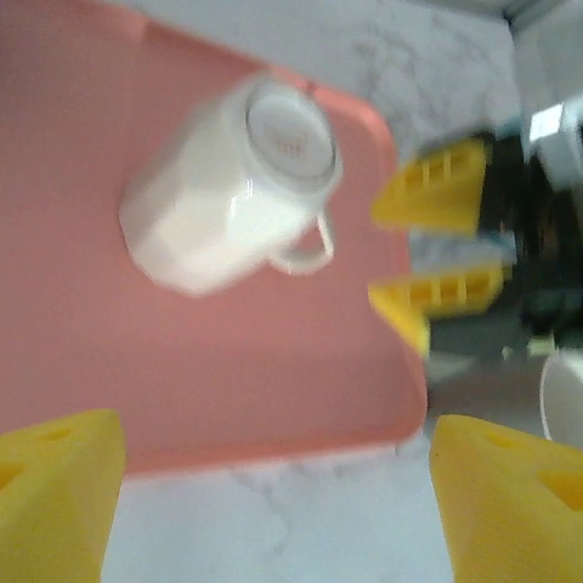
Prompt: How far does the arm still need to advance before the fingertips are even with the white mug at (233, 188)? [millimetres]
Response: Approximately 118 millimetres.

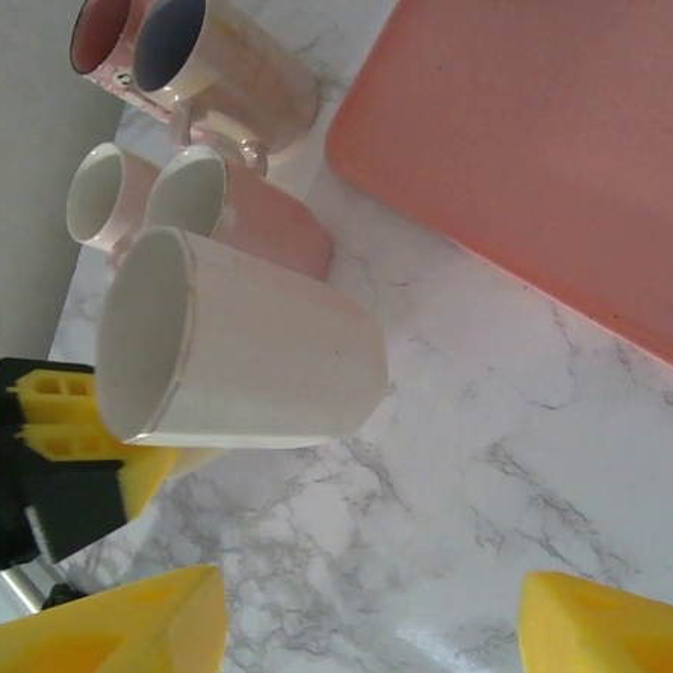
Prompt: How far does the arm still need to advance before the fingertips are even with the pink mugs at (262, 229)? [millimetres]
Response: Approximately 303 millimetres.

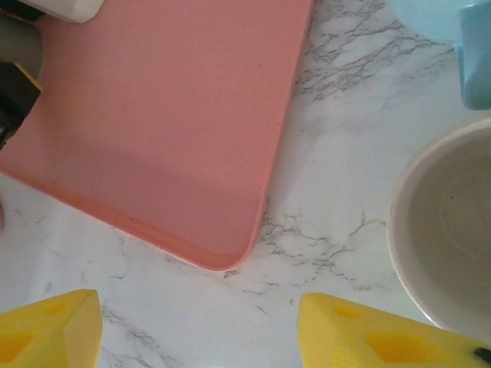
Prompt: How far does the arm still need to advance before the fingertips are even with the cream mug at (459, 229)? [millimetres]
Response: Approximately 105 millimetres.

